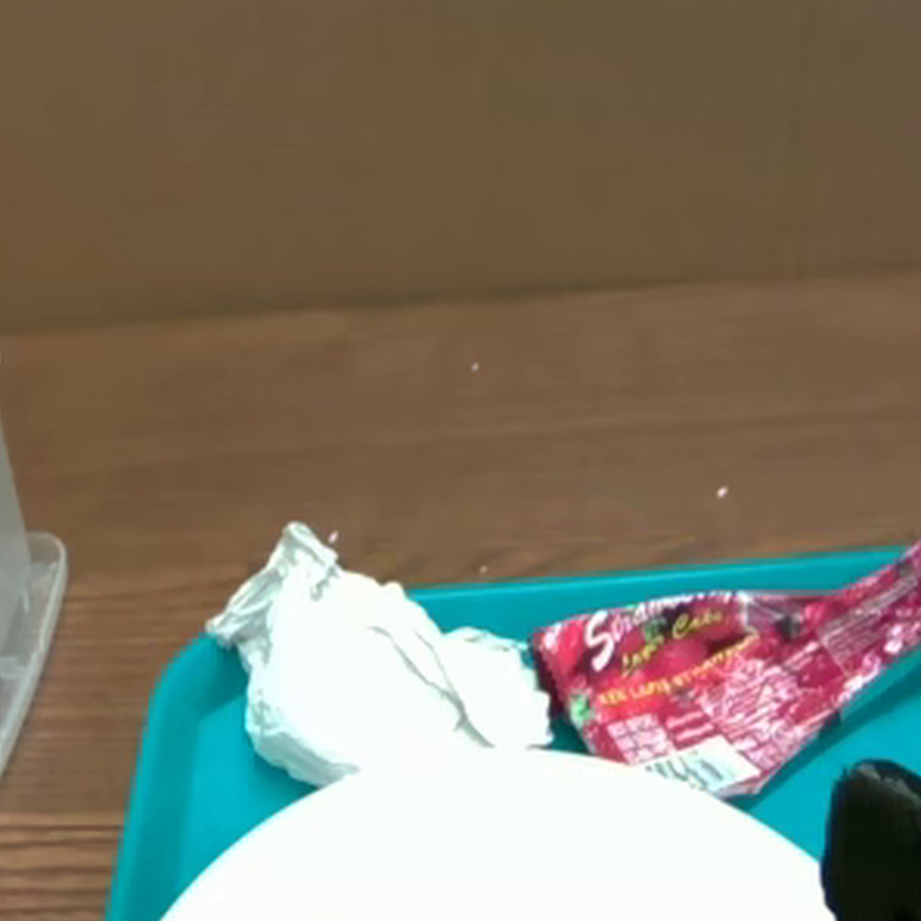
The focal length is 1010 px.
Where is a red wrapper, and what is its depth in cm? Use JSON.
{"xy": [702, 683], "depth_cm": 30.2}
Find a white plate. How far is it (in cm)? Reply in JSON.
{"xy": [565, 860], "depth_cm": 25.5}
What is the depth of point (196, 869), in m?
0.280
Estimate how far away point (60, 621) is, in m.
0.388
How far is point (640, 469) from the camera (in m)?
0.436
